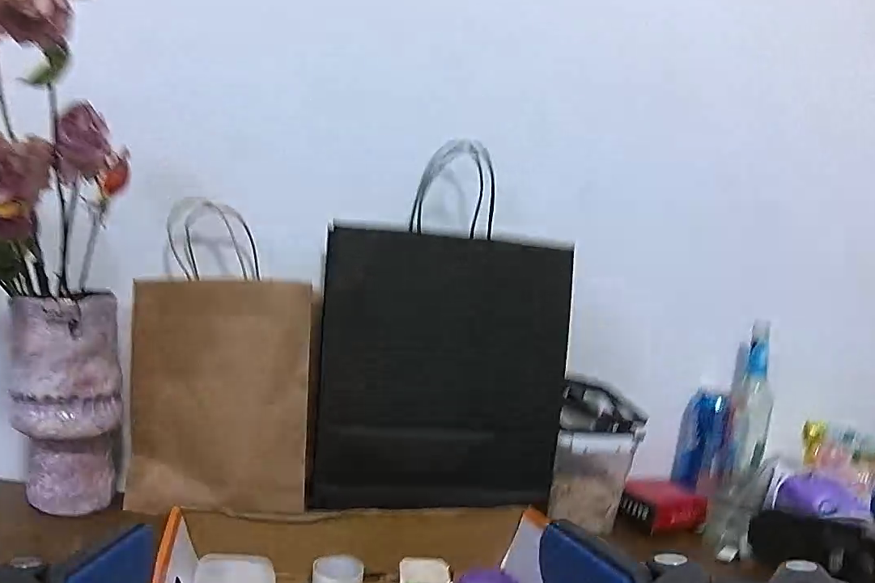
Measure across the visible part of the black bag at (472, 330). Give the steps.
Real size ~ 24.9 cm
Edges: (323, 319), (567, 337)
Size in the image = sqrt((567 - 323)**2 + (337 - 319)**2) = 245 px
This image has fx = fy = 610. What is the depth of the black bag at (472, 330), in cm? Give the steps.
Distance from the camera = focal length * real size / size in the image = 610 * 24.9 / 245 = 62.0 cm
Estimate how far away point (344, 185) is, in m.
0.657
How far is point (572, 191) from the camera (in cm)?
67.0
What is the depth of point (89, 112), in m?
0.459
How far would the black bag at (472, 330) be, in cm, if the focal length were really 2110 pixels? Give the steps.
Distance from the camera = focal length * real size / size in the image = 2110 * 24.9 / 245 = 214.4 cm
